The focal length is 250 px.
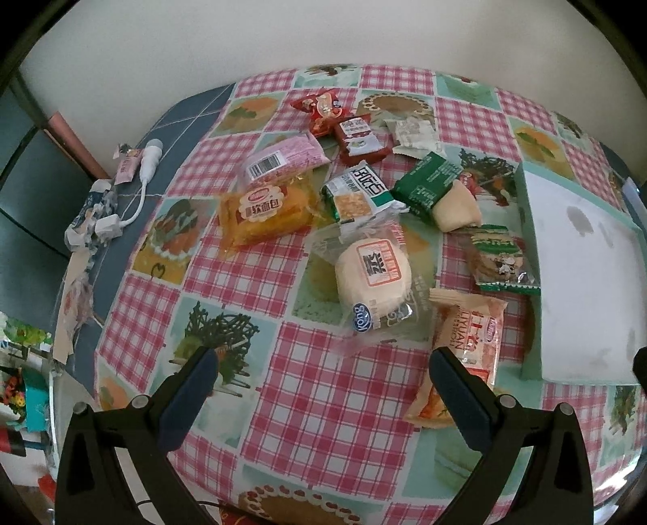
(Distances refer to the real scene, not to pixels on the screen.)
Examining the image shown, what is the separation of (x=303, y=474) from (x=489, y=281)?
20.1 centimetres

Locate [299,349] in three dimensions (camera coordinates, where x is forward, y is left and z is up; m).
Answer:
(0.192, 0.018, -0.058)

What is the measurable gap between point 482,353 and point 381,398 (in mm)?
81

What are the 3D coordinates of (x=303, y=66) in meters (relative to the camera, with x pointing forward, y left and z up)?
(0.386, 0.040, 0.451)

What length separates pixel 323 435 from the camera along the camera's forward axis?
0.159 metres

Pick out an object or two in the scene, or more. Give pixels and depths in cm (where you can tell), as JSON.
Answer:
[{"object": "orange bread packet", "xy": [267, 212], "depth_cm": 20.5}, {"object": "tray", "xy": [590, 289]}, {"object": "checked tablecloth", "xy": [324, 404], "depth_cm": 17.1}, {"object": "round bun packet", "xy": [374, 275], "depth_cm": 15.8}]

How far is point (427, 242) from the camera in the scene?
0.207 meters

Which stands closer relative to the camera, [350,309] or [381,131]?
[350,309]

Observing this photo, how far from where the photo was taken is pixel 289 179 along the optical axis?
0.698ft

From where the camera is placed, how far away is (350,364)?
0.593 feet

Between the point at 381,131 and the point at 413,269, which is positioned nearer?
the point at 413,269

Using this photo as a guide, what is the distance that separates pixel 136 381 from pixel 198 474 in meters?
0.123

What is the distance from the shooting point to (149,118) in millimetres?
575

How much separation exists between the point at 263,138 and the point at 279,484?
1.314ft

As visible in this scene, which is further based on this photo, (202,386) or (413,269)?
(413,269)

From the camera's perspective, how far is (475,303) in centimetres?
14.8

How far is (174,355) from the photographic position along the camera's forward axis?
0.681 feet

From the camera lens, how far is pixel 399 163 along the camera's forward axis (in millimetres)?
247
